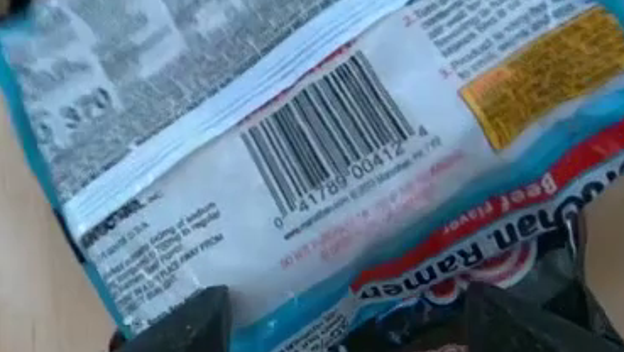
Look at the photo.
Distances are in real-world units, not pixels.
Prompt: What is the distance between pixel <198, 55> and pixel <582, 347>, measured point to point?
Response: Roughly 9.4 cm.

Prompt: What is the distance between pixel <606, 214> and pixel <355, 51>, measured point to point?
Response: Roughly 7.8 cm.

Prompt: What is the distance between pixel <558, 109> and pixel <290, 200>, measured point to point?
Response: Roughly 5.4 cm.

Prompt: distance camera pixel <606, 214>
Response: Roughly 14.0 cm.

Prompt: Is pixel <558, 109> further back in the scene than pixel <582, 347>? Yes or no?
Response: Yes.

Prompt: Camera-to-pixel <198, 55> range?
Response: Roughly 12.4 cm.

